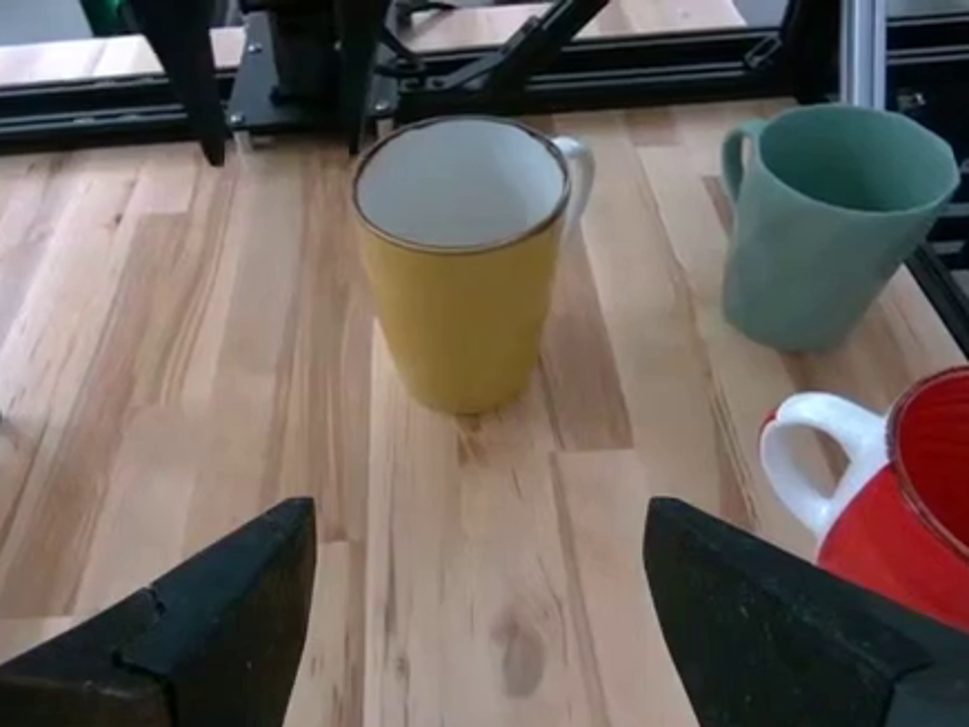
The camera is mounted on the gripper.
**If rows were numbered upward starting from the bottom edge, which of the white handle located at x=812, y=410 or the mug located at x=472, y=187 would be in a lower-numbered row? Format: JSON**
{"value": "the white handle"}

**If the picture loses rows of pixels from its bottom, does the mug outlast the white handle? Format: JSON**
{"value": "yes"}

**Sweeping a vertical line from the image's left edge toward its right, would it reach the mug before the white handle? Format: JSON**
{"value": "yes"}

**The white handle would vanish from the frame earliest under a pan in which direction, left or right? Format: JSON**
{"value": "left"}

